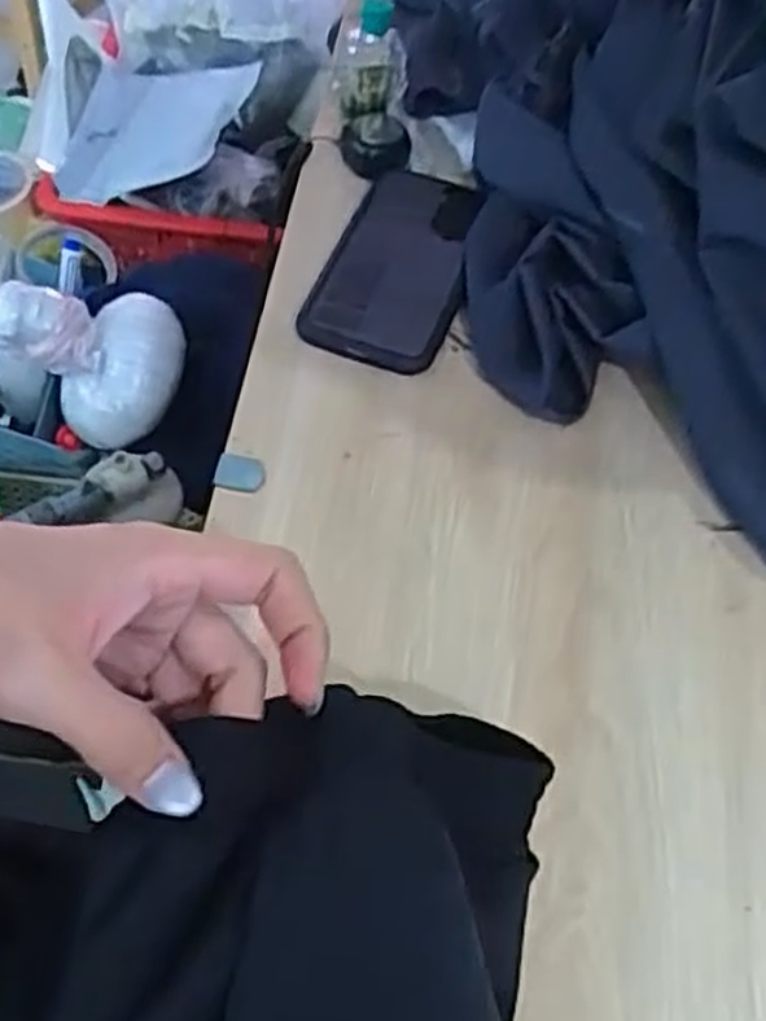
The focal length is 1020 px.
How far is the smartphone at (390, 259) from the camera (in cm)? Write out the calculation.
Edges: (439, 179), (355, 360)
Physical size parallel to the image plane ~ 11.4 cm
Apparent size = sqrt((439 - 355)**2 + (360 - 179)**2) = 200 px
Depth = focal length * physical size / apparent size = 1020 * 11.4 / 200 = 58.1 cm
